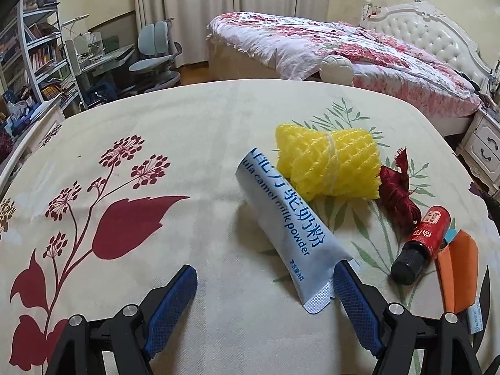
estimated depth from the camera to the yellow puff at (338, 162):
5 in
